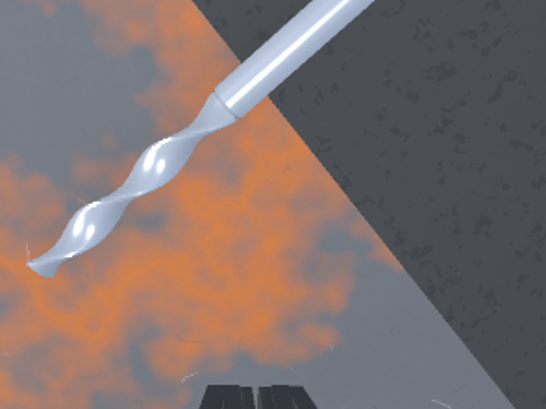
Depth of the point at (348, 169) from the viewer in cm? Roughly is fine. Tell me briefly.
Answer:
The point at (348, 169) appears at a camera distance of 20cm.
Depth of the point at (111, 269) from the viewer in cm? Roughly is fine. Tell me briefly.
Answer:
The point at (111, 269) appears at a camera distance of 20cm.
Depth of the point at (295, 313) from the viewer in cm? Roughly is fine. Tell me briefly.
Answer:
The point at (295, 313) appears at a camera distance of 21cm.
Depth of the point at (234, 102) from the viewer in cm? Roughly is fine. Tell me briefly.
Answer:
The point at (234, 102) appears at a camera distance of 18cm.
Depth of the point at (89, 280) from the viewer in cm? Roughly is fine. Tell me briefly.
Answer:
The point at (89, 280) appears at a camera distance of 20cm.
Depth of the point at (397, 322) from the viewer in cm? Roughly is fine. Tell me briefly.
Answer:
The point at (397, 322) appears at a camera distance of 21cm.
